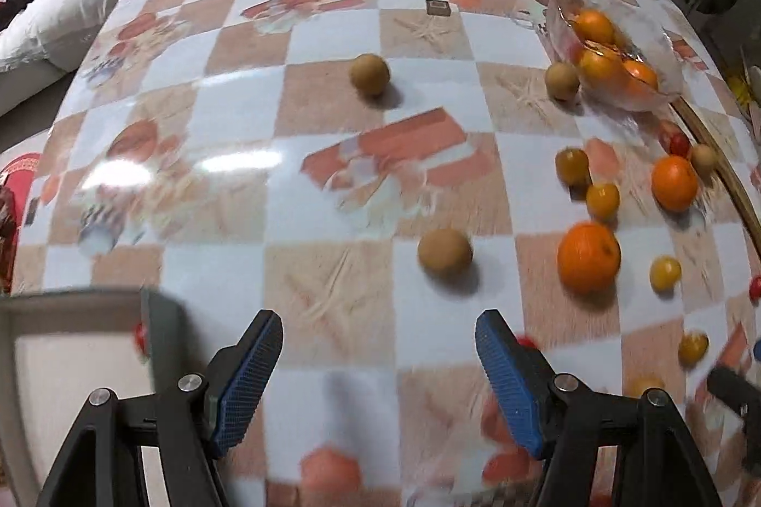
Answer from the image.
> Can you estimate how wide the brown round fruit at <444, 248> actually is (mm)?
25 millimetres
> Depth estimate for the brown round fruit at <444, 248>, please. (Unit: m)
0.148 metres
